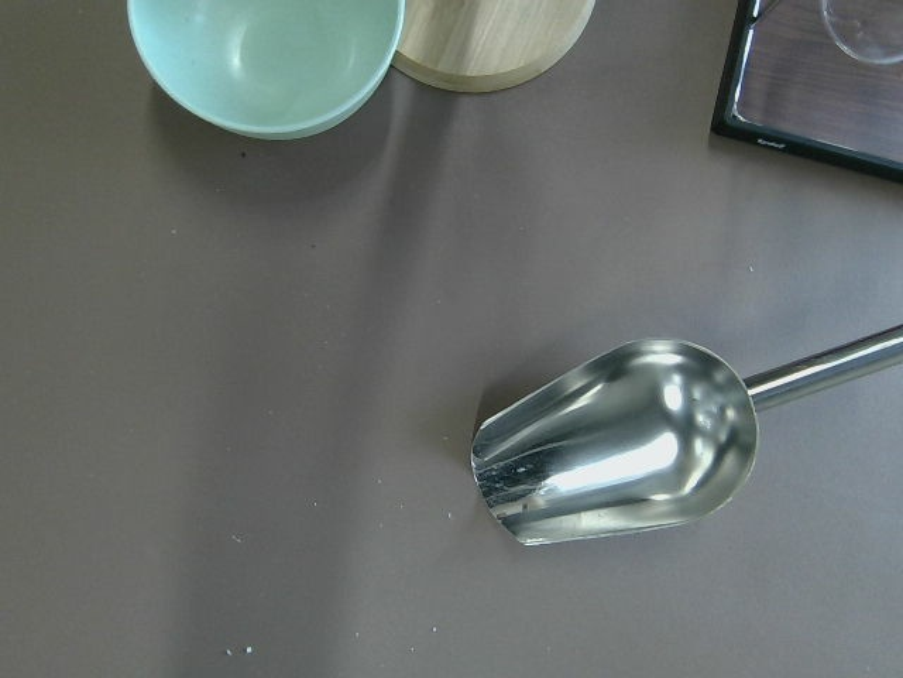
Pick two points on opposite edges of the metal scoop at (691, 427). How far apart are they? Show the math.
Physical size ~ 9.5 cm
Edge pixels: (677, 341), (706, 515)
Apparent size = sqrt((706 - 677)**2 + (515 - 341)**2) = 176 px
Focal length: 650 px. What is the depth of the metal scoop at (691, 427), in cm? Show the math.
Depth = focal length * physical size / apparent size = 650 * 9.5 / 176 = 35.1 cm
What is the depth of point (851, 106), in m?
0.384
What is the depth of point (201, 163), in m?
0.370
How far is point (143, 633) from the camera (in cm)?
35.6
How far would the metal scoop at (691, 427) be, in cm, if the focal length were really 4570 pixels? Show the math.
Depth = focal length * physical size / apparent size = 4570 * 9.5 / 176 = 246.7 cm
